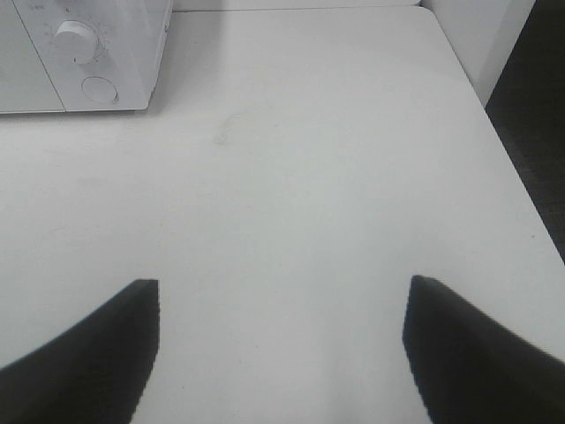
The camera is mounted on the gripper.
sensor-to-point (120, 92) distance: 47.4 centimetres
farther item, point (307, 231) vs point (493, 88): Point (493, 88)
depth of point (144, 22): 48.2 centimetres
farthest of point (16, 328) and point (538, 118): Point (538, 118)
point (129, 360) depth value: 9.7 centimetres
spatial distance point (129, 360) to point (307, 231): 31.4 centimetres
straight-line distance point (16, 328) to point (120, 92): 25.1 centimetres
